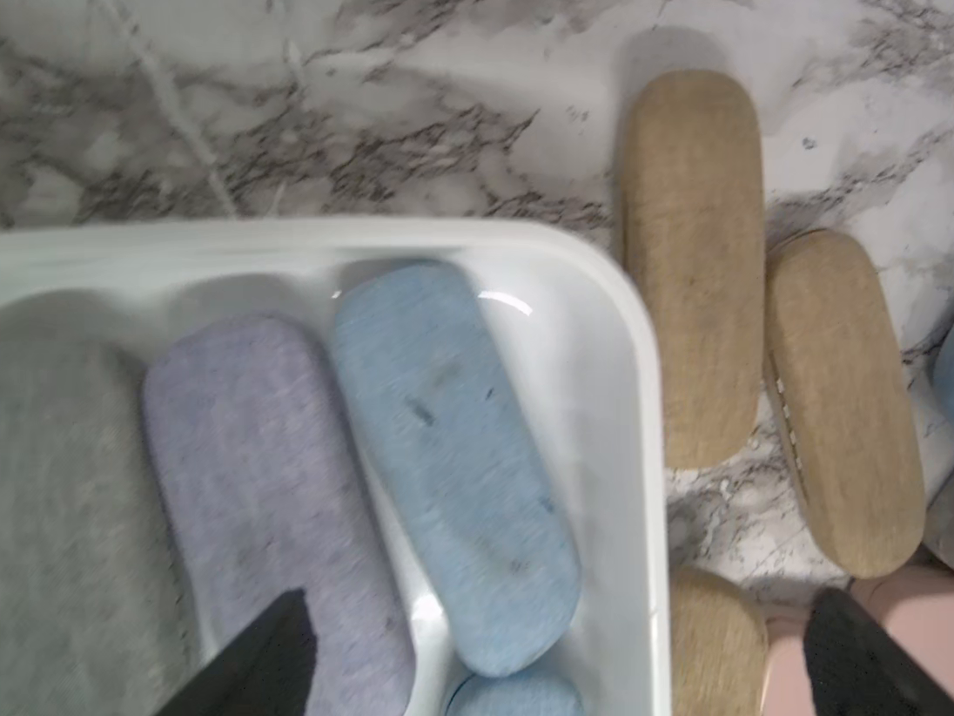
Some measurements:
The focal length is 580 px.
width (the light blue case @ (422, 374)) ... 5.5 centimetres
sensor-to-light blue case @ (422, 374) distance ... 21.0 centimetres
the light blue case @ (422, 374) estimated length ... 15.3 centimetres
